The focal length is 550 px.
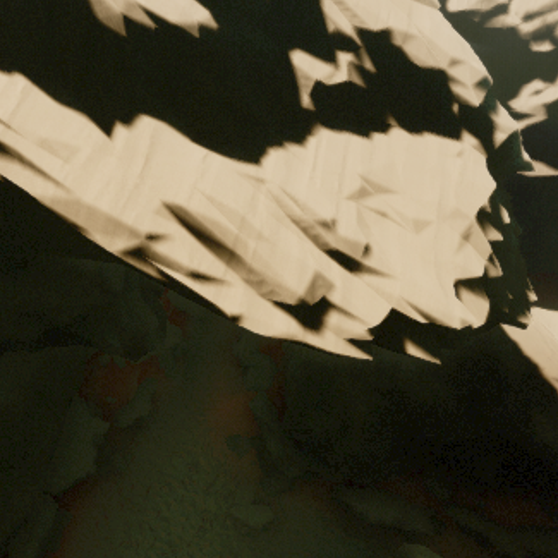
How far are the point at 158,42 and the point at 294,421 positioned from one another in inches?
745

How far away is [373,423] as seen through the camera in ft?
86.7

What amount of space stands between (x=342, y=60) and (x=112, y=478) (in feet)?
60.7

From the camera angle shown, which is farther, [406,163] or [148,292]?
[148,292]

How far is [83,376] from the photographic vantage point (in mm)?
23005

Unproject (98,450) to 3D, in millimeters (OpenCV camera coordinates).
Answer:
(-7652, 7225, 23221)

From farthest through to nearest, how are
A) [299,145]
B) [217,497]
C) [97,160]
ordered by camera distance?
[217,497] → [299,145] → [97,160]

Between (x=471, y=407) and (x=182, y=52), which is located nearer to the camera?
(x=182, y=52)

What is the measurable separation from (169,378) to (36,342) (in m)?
13.6

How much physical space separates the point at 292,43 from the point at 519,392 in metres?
20.7

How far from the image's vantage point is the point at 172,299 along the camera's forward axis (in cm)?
3529

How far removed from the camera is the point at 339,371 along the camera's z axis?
2737 cm

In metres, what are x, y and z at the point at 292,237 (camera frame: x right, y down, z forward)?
(0.31, -1.01, 13.19)

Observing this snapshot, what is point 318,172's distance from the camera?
14535 millimetres

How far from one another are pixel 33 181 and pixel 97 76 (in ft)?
10.2

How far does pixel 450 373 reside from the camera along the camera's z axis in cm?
2760

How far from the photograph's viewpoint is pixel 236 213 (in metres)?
12.6

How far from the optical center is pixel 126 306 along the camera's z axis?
58.1 ft

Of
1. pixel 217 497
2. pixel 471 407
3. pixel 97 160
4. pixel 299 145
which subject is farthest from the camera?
pixel 471 407

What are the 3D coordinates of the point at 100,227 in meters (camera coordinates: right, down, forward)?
(-3.96, -1.16, 12.01)

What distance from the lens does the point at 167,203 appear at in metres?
12.4

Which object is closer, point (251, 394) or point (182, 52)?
point (182, 52)

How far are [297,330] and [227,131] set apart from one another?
5.38m
